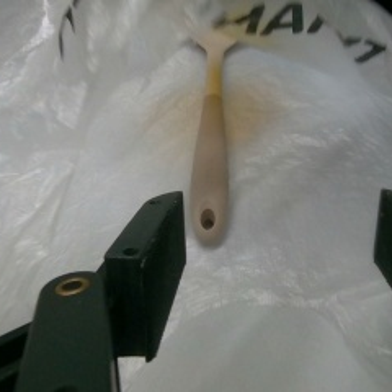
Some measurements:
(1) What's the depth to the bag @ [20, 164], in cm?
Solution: Maybe 25.6 cm.
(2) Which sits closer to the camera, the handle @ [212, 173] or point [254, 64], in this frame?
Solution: That's the handle @ [212, 173].
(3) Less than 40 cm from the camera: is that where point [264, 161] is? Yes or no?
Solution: Yes
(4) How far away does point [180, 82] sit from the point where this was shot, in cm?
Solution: Point [180, 82] sits about 31.7 cm away.
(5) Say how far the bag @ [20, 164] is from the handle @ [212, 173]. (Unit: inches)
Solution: They're about 5.2 in apart.
